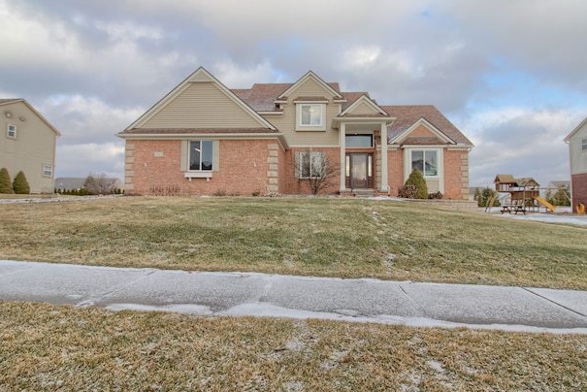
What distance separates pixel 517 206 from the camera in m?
19.4

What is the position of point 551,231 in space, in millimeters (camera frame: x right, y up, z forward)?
(8072, -1104, 9171)

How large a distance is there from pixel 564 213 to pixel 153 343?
24.6m

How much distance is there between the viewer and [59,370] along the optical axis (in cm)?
216

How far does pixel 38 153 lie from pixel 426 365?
3333 cm

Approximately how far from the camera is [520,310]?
3.55 metres

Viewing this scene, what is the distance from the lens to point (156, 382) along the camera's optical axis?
2030 millimetres

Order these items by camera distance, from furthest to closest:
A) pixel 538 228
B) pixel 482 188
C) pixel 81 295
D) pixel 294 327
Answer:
pixel 482 188
pixel 538 228
pixel 81 295
pixel 294 327

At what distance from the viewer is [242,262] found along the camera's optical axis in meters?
5.57

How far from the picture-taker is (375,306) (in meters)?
3.60

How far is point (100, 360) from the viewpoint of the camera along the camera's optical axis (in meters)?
2.27

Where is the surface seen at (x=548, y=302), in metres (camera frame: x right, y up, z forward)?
(3.40, -1.41, 3.91)

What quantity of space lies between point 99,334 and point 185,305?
929mm

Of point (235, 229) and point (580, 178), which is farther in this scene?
point (580, 178)

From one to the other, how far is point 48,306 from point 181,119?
14.9 meters

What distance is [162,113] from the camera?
16728 mm

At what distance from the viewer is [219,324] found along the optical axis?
9.59 feet

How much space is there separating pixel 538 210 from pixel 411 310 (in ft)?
79.1

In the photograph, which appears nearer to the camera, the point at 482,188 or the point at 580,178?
the point at 580,178

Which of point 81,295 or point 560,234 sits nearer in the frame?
point 81,295

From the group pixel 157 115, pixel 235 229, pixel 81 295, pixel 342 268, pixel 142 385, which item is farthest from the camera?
pixel 157 115

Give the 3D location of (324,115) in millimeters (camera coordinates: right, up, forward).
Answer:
(2034, 5235, 19368)

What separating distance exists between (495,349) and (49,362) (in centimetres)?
355
